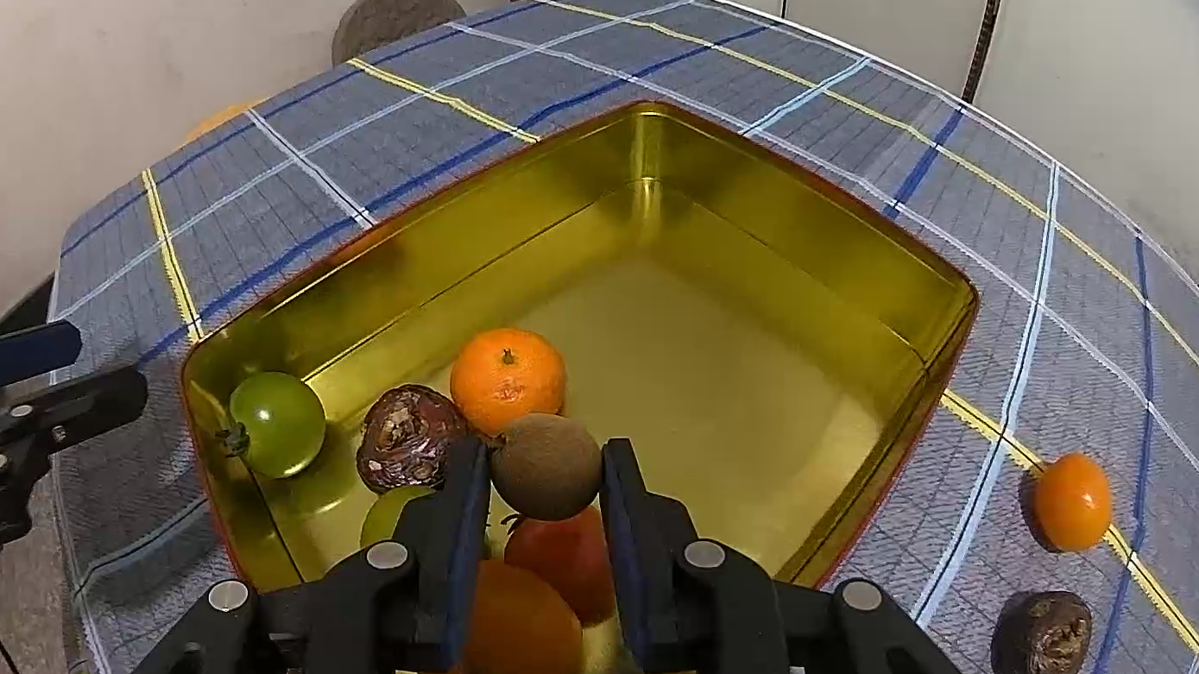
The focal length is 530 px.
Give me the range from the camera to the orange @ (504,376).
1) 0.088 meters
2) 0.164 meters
2)
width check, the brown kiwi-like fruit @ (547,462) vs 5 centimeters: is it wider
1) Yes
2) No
2)
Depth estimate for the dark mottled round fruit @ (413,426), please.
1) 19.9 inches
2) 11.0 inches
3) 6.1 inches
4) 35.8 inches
3)
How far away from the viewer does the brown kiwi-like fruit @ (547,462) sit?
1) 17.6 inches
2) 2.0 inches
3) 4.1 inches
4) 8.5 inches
3)
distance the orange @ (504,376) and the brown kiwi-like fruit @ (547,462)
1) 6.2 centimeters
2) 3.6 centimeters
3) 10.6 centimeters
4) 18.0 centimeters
1)
